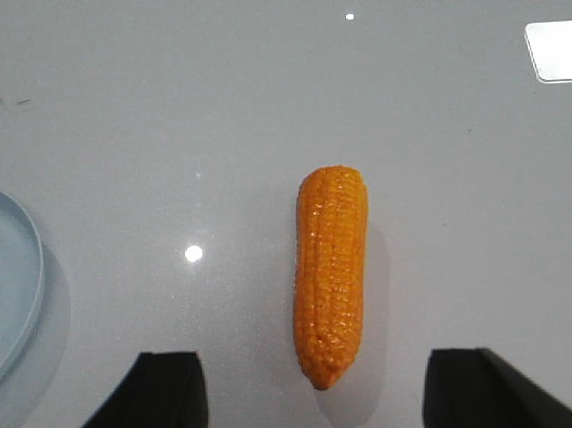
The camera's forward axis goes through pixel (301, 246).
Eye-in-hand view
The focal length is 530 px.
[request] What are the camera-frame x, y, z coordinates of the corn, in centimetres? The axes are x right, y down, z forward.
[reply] (1.8, -2.9, 31.2)
